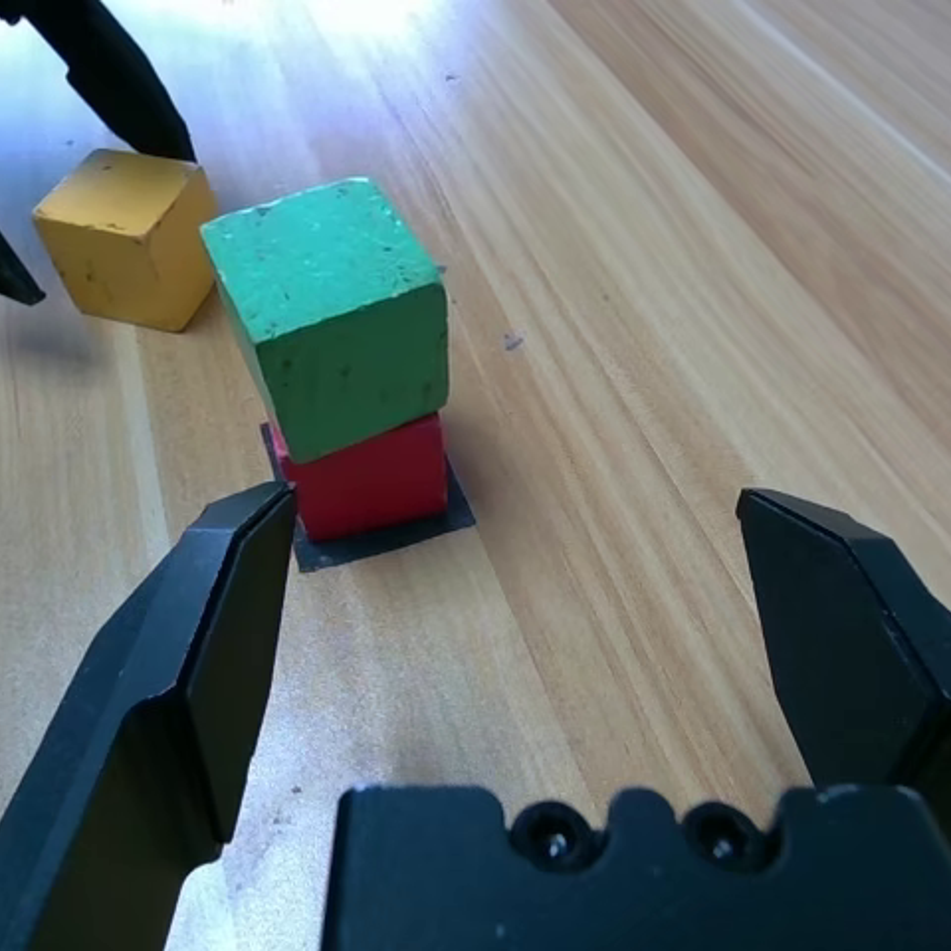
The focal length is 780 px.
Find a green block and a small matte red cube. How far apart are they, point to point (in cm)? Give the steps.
Green block: at (333, 296), depth: about 15.3 cm
Small matte red cube: at (387, 480), depth: about 19.7 cm
Difference across the image: about 3.7 cm
Depth difference = 19.7 - 15.3 = 4.4 cm
Distance = sqrt(difference across the image^2 + depth difference^2) = sqrt(3.7^2 + 4.4^2) = 5.7 cm
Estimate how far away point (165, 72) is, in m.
0.35
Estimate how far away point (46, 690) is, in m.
0.19
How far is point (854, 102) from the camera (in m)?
0.33
